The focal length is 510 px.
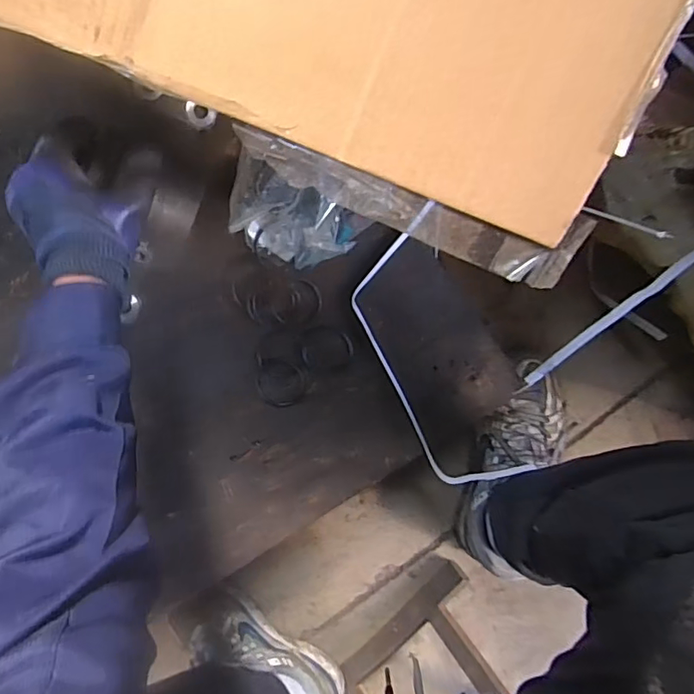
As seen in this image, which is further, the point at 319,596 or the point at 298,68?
the point at 319,596

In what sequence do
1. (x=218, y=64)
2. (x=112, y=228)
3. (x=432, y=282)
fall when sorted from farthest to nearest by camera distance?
(x=432, y=282) → (x=112, y=228) → (x=218, y=64)

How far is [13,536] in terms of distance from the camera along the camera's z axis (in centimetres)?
26.1

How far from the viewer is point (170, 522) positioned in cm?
57.2

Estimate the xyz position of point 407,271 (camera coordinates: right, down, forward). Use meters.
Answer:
(0.056, -0.078, 0.523)

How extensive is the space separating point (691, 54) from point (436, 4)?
17.21 inches

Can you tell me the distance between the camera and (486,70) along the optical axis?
0.791 ft

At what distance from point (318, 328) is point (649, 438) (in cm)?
46.5

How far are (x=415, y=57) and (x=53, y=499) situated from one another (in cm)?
30.0

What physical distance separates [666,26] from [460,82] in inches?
3.46

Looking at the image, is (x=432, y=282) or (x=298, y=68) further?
(x=432, y=282)

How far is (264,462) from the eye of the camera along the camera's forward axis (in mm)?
567

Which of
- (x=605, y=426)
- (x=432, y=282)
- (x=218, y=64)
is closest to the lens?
(x=218, y=64)

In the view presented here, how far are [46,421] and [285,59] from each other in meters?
0.244

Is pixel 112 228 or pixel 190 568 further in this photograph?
pixel 190 568

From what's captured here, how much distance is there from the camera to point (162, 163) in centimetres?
38.9

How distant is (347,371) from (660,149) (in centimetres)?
35.8

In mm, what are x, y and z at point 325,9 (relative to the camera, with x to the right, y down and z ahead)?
(-11, -157, 229)

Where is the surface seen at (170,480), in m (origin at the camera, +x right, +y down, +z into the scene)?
(-0.203, 0.150, 0.570)

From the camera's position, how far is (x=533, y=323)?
67.8 centimetres

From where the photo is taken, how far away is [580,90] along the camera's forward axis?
0.244 meters

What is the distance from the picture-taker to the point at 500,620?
73.2 cm

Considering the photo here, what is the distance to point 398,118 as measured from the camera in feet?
0.810
